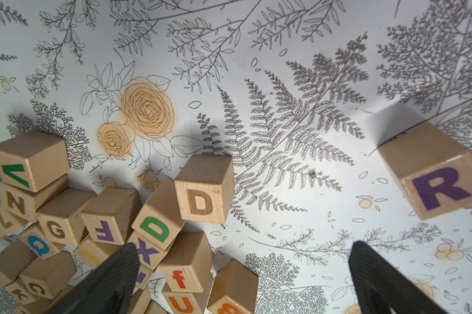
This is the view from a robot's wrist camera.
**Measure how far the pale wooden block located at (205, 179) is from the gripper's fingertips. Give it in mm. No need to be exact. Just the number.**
47

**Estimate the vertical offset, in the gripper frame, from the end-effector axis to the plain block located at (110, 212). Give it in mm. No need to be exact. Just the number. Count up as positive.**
-32

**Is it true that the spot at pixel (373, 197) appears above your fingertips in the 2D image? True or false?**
true

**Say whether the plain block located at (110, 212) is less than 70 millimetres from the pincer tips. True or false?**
false

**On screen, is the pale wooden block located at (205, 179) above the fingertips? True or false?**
true

